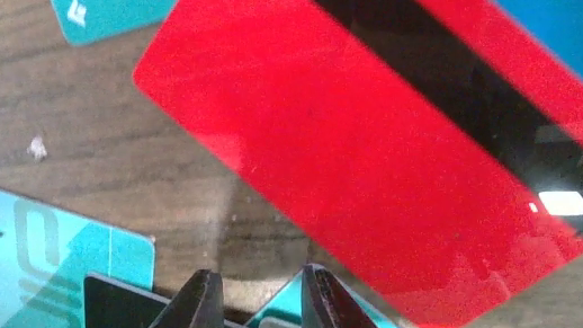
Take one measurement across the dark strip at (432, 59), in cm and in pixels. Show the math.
Actual size ≈ 1.0 cm
Edges: (411, 84), (454, 35)
Size in pixels = √((454 − 411)² + (84 − 35)²) = 65 px
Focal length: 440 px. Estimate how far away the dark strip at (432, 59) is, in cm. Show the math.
Depth = focal length × actual size ÷ size in pixels = 440 × 1.0 ÷ 65 = 6.8 cm
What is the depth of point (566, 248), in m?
0.079
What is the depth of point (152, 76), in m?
0.090
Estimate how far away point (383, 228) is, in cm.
8.7
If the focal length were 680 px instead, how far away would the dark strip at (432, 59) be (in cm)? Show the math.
Depth = focal length × actual size ÷ size in pixels = 680 × 1.0 ÷ 65 = 10.5 cm
